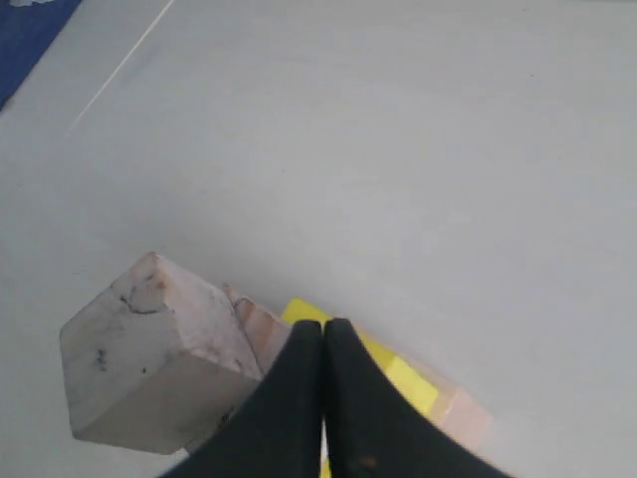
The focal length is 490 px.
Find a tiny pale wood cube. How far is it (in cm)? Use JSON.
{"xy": [160, 362], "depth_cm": 13.0}
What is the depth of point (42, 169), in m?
0.724
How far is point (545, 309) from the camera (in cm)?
30.8
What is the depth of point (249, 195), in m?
0.486
